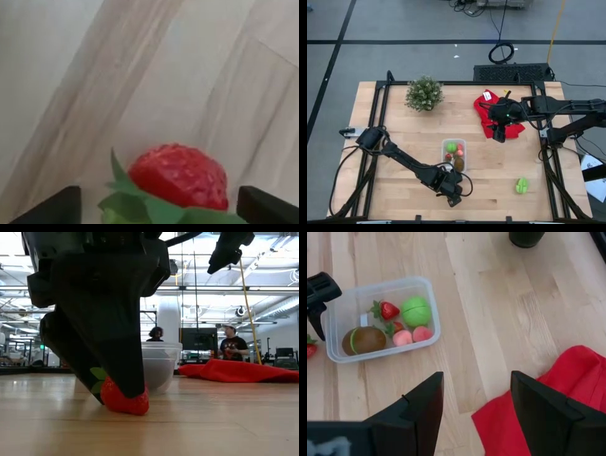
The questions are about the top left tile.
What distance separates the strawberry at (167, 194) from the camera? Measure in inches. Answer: roughly 3.7 inches
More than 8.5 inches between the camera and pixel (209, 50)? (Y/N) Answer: N
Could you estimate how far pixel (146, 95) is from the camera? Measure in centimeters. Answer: roughly 11.4 centimeters
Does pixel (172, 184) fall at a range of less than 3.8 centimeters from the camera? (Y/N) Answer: N
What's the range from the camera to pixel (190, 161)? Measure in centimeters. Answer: roughly 9.8 centimeters
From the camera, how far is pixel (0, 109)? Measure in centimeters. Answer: roughly 10.1 centimeters
